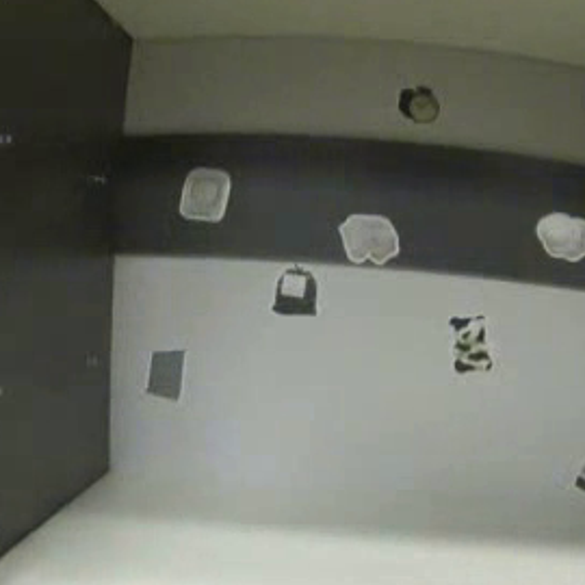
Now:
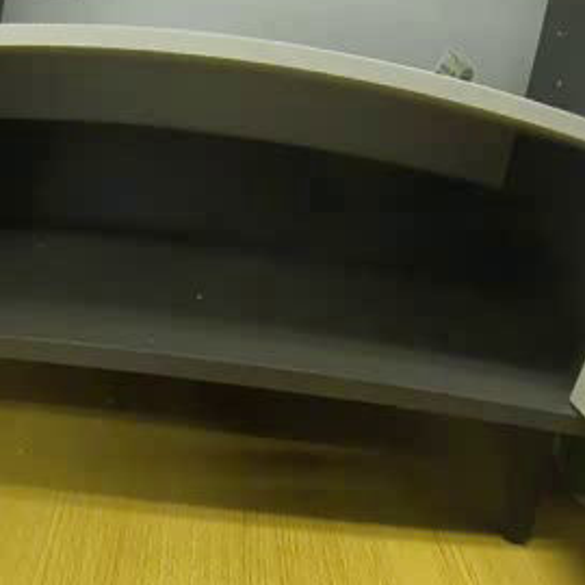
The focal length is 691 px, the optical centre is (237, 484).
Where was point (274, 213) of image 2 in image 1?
out of view
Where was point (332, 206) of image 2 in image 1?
out of view
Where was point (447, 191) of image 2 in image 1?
out of view
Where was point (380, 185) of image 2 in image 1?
out of view
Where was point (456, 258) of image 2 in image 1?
out of view
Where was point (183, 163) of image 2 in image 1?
out of view
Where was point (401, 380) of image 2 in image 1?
out of view
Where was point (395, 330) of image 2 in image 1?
out of view
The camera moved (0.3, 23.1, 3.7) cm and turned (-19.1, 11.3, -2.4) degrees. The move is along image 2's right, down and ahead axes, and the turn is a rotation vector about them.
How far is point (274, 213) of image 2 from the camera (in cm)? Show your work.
Match in image 1: out of view, so can't triangulate
Estimated depth ~ 54.0 cm
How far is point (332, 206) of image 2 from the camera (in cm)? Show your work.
Match in image 1: out of view, so can't triangulate
Estimated depth ~ 53.7 cm
